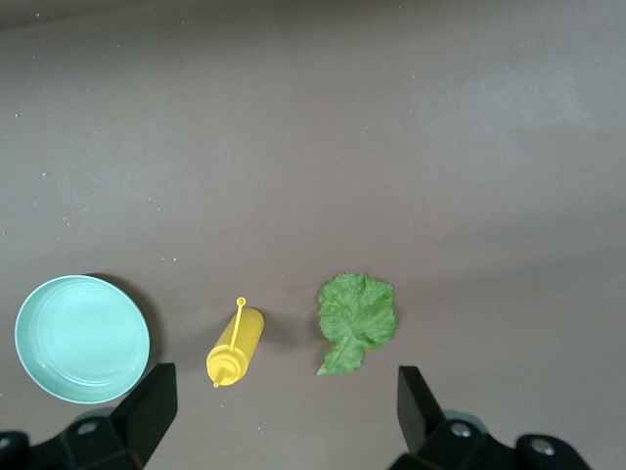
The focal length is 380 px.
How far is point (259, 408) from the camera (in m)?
0.589
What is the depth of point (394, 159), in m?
0.536
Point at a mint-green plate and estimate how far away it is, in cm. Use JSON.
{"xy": [82, 340], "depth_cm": 57.3}
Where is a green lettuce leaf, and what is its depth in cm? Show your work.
Location: (356, 319)
Edge pixels: (356, 273), (356, 368)
Span in the image = 368 - 273 = 95 px
Real span ≈ 14.4 cm
Distance from the camera = focal length · real span / span in the image = 380 · 14.4 / 95 = 57.6 cm
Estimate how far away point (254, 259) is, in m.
0.558
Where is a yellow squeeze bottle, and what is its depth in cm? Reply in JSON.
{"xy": [235, 346], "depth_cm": 43.9}
